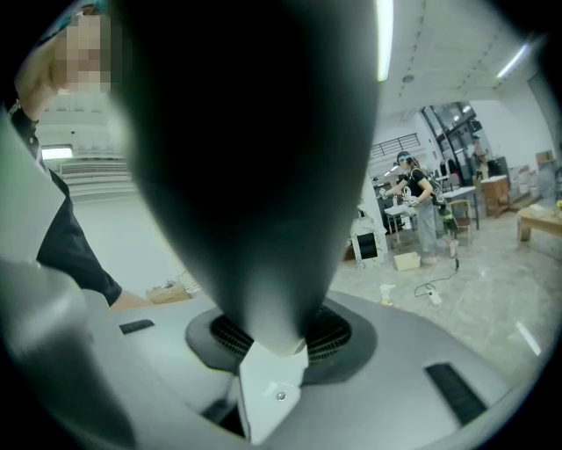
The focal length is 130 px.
### The surface at column 177, row 266 and the surface at column 395, row 208: which of them is farther from the lens?
The surface at column 177, row 266

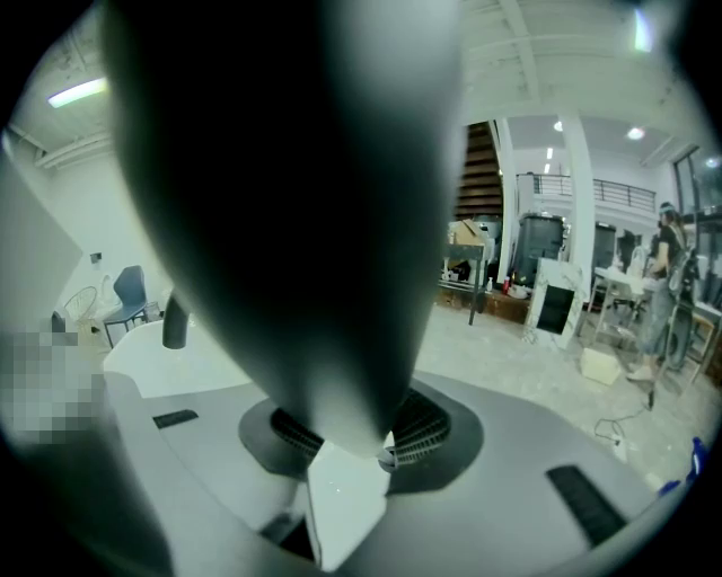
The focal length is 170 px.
### The surface at column 500, row 310 and the surface at column 465, row 300: which of them is farther from the lens?
The surface at column 465, row 300

